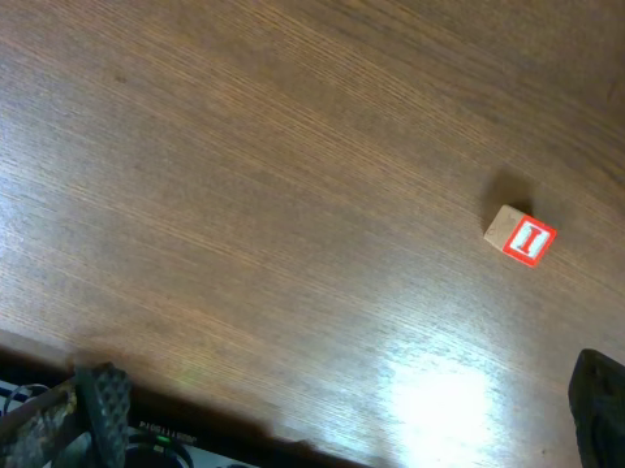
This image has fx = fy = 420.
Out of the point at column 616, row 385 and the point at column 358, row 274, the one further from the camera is the point at column 358, row 274.
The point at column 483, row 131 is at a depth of 291 mm.
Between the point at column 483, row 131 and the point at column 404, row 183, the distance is 66 mm.
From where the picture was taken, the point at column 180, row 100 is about 278 mm away.
